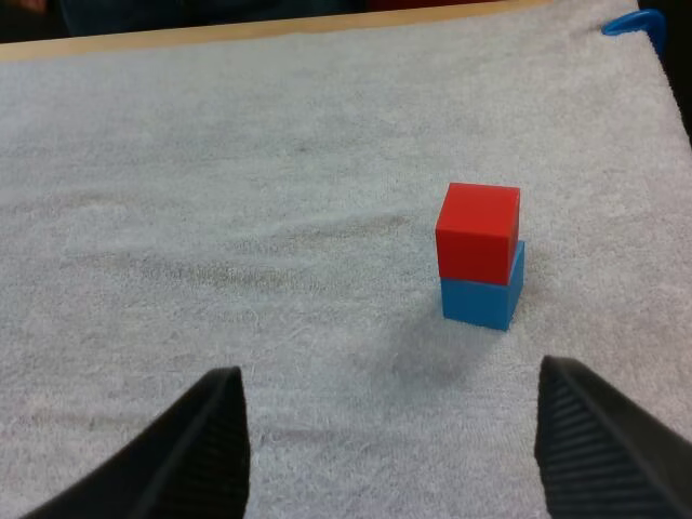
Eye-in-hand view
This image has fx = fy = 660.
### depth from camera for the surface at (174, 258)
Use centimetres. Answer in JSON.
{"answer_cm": 48.0}

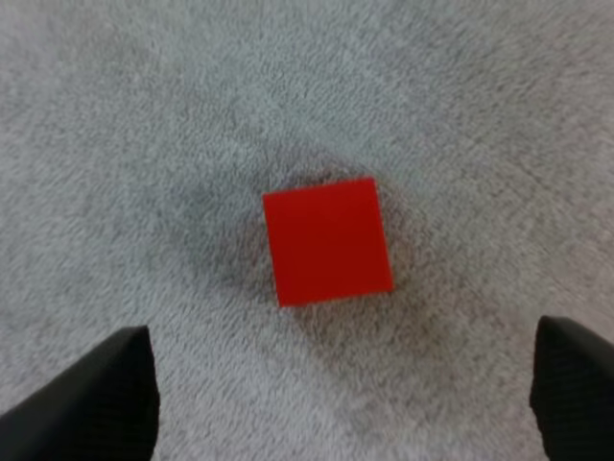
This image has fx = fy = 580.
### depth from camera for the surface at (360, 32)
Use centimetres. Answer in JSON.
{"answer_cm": 24.7}

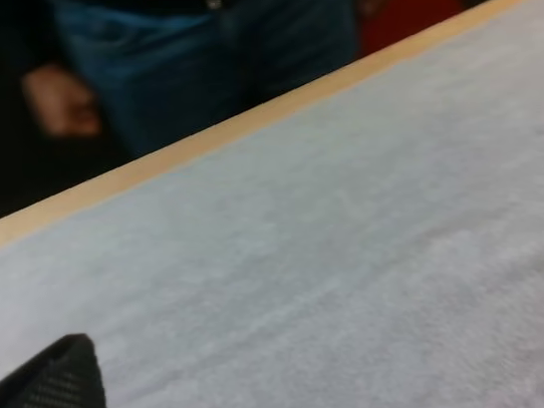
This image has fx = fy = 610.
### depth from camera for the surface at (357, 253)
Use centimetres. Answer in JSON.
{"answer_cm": 56.2}

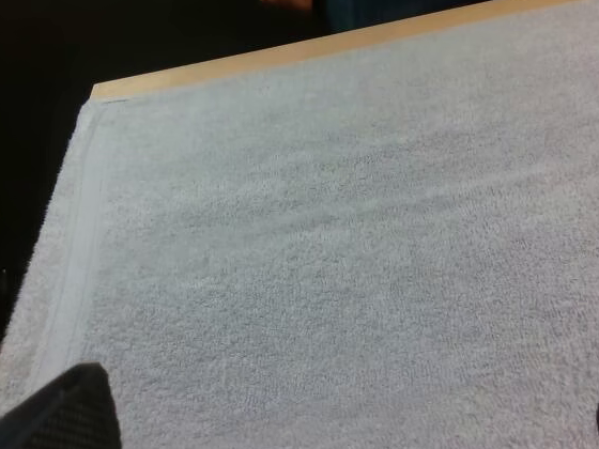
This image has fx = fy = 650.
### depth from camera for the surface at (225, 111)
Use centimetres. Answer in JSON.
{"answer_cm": 54.4}

